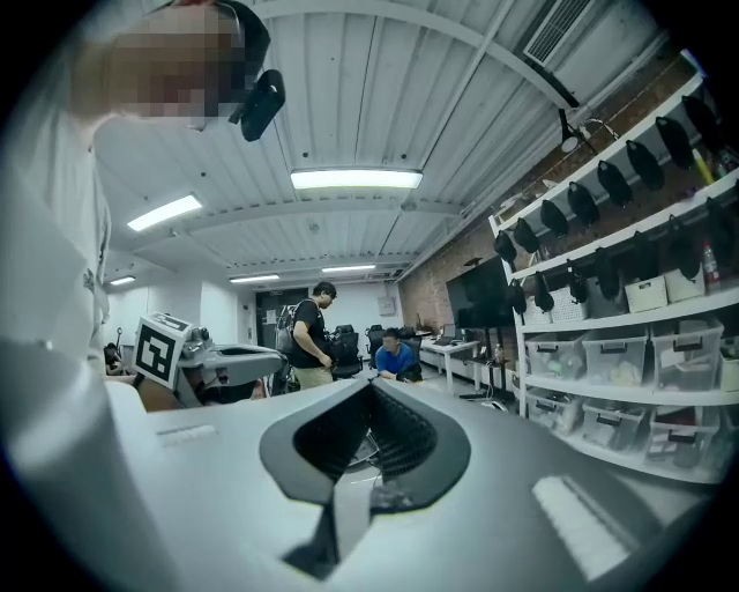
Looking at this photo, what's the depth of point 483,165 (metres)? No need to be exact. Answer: It's 1.58 metres away.
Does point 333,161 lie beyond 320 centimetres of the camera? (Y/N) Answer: N.
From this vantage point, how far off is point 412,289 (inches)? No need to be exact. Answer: Its depth is about 178 inches.
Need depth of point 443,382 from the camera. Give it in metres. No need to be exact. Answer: About 2.82 metres from the camera.
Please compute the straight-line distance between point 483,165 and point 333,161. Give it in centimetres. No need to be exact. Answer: The distance is about 171 centimetres.
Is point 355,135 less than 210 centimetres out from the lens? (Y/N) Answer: Y.
